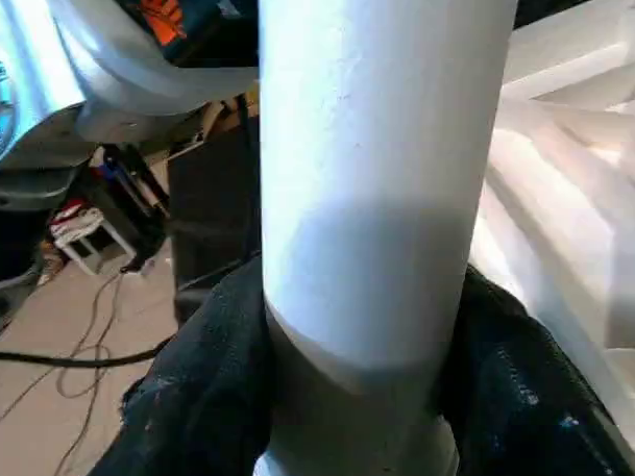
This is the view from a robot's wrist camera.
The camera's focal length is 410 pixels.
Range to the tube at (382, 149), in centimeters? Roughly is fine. Roughly 6cm from the viewpoint.
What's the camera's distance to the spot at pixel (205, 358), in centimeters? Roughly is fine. It's about 7cm away.
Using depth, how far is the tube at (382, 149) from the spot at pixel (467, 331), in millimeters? My estimate is 42mm.
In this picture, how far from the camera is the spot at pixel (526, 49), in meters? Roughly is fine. 0.48m, roughly.
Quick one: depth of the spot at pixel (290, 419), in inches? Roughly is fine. It's about 3in away.
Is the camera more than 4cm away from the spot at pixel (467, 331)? Yep.
